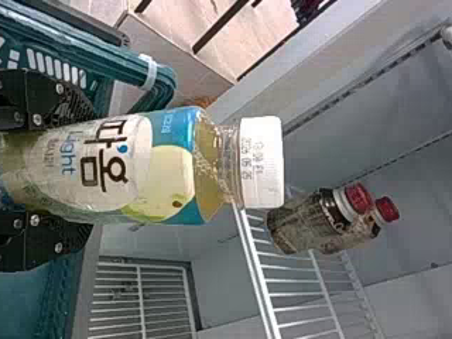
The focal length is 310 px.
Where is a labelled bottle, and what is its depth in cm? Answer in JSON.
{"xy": [150, 167], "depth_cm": 12.4}
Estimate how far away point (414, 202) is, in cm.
55.6
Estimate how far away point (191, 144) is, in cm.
12.2
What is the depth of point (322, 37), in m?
0.315
